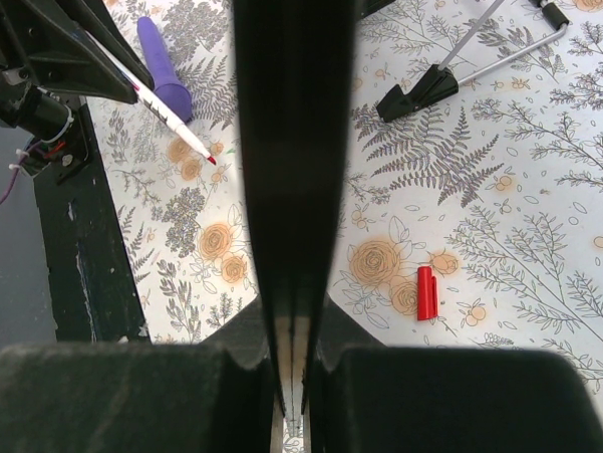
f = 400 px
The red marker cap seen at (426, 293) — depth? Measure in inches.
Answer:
11.9
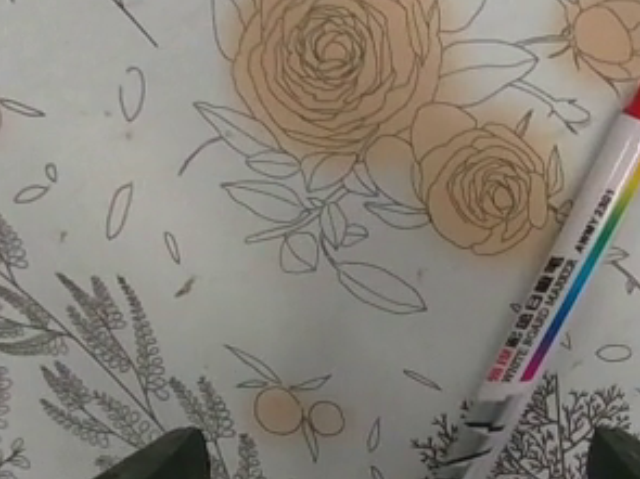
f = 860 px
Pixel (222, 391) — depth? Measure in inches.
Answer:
7.5
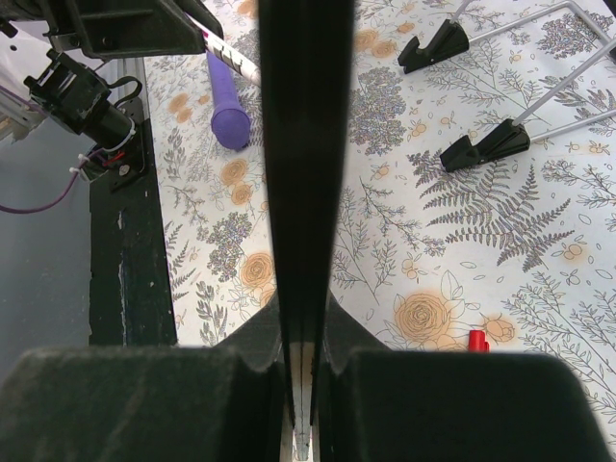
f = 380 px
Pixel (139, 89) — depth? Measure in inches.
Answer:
25.9
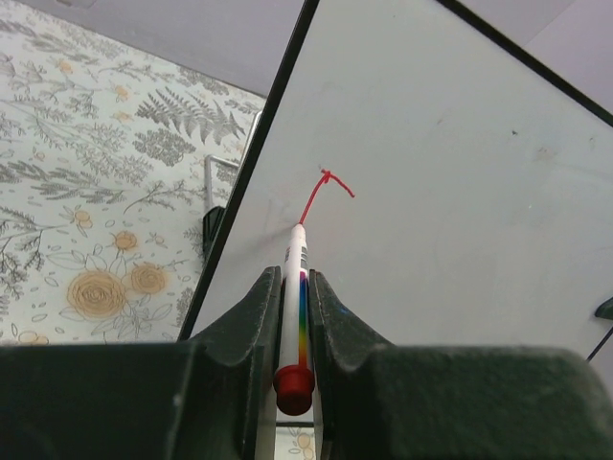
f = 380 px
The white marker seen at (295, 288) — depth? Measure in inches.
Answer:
5.2
